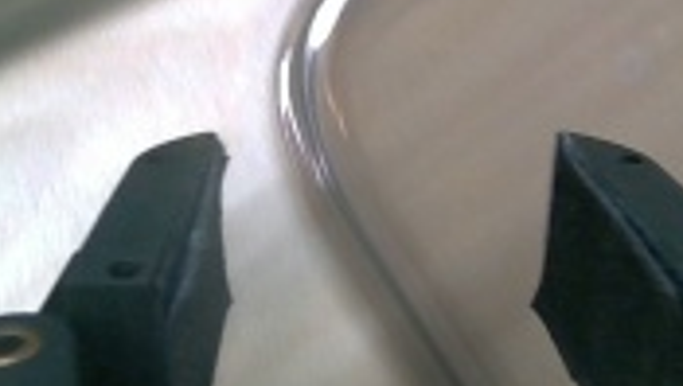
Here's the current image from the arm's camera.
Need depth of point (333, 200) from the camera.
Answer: 13.5 centimetres
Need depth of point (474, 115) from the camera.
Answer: 14.3 centimetres
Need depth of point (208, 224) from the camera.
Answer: 8.9 centimetres
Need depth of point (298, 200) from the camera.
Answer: 13.4 centimetres
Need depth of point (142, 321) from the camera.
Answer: 7.1 centimetres
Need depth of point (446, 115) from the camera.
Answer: 14.2 centimetres
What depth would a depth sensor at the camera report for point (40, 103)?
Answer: 12.9 centimetres
